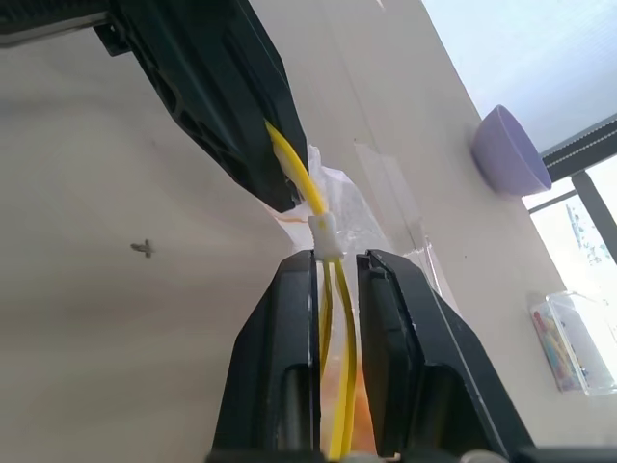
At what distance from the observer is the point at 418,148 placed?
1.292ft

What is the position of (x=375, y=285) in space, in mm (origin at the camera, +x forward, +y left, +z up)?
(77, -14, -10)

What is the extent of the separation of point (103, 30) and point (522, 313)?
0.427 metres

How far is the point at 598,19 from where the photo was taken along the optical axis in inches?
28.47

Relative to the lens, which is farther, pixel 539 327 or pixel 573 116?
pixel 573 116

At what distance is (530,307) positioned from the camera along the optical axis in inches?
16.53

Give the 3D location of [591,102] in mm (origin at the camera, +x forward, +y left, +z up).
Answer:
(740, -567, 259)

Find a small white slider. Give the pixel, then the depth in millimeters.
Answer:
(327,234), 96 millimeters

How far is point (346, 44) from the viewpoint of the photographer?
15.03 inches

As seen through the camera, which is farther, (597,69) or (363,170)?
(597,69)

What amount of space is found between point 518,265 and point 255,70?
1.466 feet

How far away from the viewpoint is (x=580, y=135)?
0.743 m

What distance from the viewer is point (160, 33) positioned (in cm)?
9.8

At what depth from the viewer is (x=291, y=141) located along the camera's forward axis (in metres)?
0.110

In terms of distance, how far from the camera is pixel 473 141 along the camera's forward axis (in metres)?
0.522

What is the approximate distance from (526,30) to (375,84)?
64.0cm

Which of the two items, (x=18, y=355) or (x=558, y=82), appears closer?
(x=18, y=355)

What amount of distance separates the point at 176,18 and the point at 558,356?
445 millimetres
